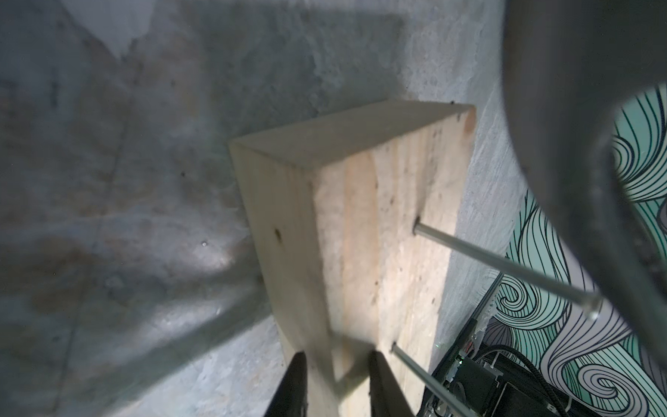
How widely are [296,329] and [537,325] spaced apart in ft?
2.51

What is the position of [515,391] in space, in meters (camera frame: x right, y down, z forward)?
(0.258, 0.243, 0.341)

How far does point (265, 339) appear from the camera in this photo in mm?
104

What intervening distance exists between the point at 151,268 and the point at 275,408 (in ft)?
0.16

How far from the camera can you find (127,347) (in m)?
0.07

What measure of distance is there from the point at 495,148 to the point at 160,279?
28.2 cm

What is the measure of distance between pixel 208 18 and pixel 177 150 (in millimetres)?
30

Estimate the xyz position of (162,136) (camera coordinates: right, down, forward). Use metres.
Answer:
(-0.041, -0.016, 0.062)

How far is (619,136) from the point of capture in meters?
0.41

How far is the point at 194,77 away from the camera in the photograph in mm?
63

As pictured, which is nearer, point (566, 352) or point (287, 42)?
point (287, 42)

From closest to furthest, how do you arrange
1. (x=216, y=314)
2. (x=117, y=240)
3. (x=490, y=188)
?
(x=117, y=240)
(x=216, y=314)
(x=490, y=188)

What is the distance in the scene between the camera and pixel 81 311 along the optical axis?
6.0 centimetres

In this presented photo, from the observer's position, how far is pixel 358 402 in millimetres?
92

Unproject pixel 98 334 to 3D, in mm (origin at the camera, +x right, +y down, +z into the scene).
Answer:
(-60, 30, 63)

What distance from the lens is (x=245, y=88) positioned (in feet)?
0.23

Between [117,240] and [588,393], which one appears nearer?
[117,240]

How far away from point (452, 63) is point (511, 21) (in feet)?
0.28

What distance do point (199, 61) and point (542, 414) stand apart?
491mm

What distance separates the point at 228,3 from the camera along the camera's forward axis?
0.06 metres

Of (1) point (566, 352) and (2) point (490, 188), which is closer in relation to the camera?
(2) point (490, 188)

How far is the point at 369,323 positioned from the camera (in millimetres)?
81

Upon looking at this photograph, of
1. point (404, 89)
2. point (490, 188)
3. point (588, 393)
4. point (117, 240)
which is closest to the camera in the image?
point (117, 240)
